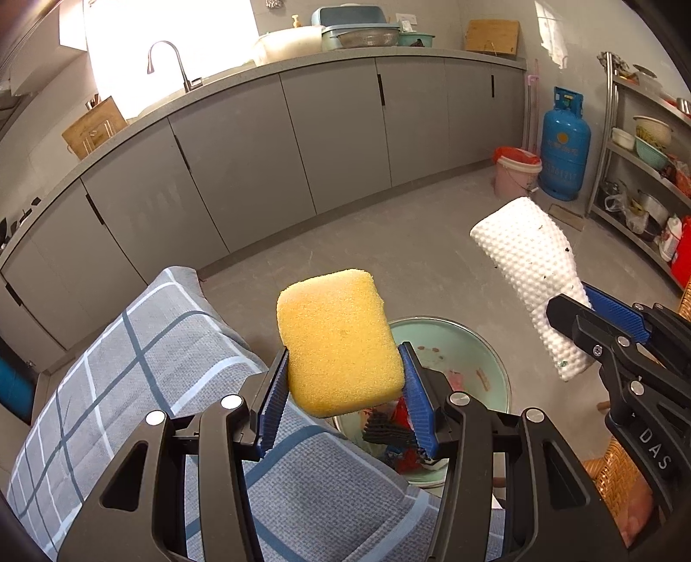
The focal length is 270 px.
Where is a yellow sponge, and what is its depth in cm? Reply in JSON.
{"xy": [344, 363], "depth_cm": 10.6}
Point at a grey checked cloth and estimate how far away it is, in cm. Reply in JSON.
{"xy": [322, 500], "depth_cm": 13.6}
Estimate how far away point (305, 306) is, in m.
0.123
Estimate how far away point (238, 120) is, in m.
0.764
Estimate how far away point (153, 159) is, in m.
0.696
